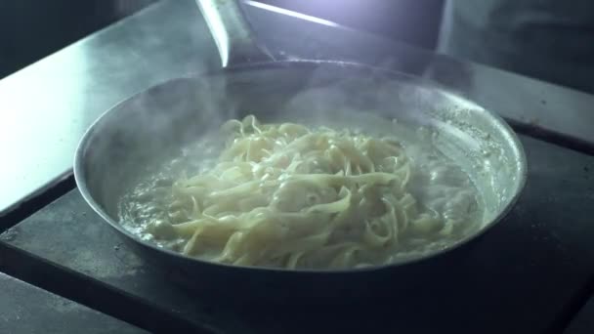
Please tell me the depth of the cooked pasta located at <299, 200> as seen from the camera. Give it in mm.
779
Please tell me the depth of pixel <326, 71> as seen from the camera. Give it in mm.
918
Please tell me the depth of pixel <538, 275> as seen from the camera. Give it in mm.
787
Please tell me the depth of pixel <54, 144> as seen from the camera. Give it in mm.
909
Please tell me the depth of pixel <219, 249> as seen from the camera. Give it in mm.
765
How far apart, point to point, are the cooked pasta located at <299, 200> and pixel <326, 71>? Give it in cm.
16.7
